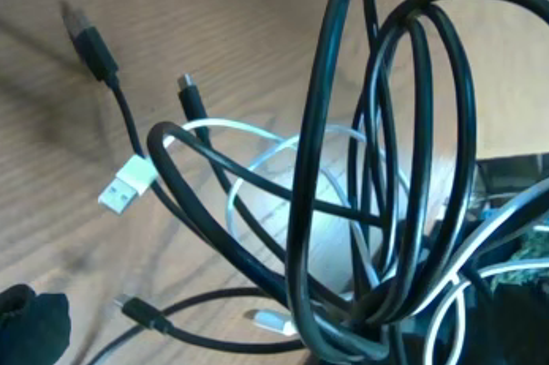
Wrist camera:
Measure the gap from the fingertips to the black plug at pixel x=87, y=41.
22.2 cm

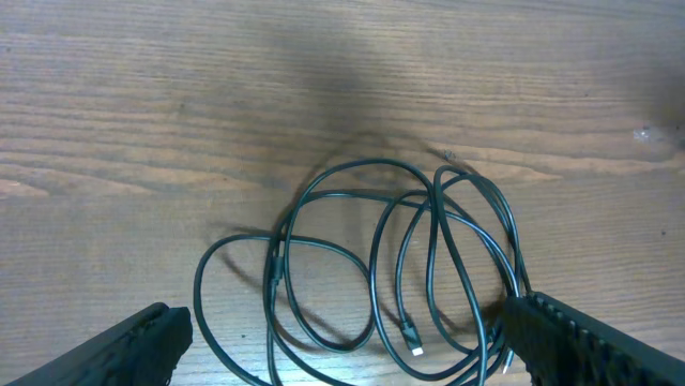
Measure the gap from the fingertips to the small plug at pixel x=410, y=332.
20.7 cm

